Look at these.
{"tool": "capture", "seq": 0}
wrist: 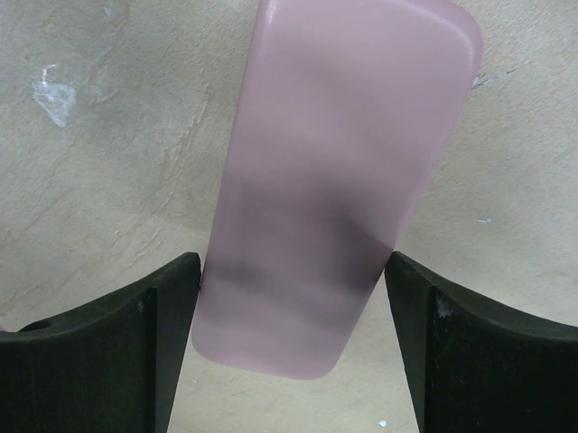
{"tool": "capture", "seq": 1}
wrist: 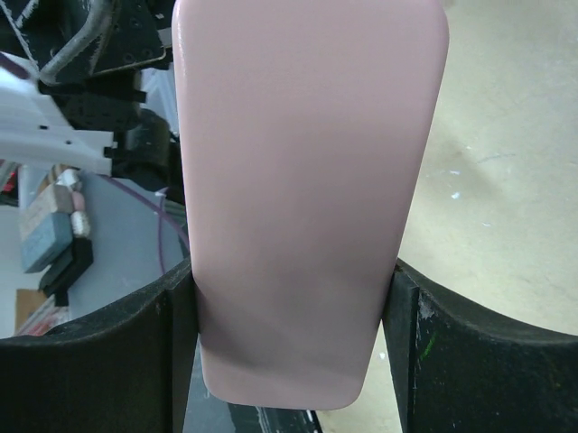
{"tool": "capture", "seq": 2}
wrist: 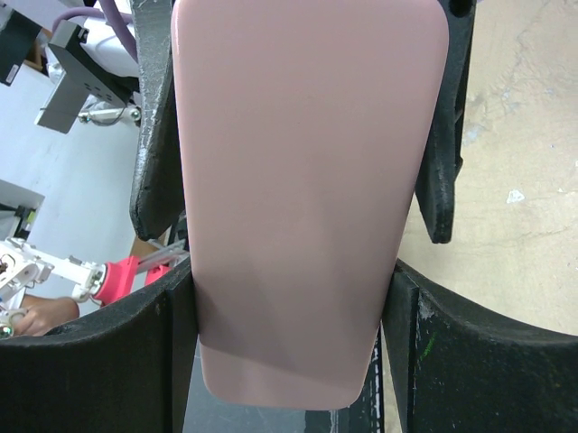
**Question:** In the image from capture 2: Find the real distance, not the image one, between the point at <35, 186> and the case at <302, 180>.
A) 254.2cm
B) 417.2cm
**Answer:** A

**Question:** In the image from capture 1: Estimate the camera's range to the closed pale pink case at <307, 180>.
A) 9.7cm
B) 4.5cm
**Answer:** A

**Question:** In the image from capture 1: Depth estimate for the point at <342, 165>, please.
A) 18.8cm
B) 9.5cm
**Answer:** B

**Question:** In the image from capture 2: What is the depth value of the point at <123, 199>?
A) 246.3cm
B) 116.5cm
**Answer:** A

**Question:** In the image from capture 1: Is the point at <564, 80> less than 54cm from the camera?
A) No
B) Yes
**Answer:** B

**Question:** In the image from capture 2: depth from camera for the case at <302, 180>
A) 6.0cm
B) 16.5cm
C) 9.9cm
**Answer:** C

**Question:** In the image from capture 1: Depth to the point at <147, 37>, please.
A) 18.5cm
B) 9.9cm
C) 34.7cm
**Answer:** A

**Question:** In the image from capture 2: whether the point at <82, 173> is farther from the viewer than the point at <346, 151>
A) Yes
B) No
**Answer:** A

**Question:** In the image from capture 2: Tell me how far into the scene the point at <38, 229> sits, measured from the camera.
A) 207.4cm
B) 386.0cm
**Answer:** A

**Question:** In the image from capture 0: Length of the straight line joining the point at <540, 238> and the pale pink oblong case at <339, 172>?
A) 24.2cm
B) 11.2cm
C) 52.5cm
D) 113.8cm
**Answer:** B

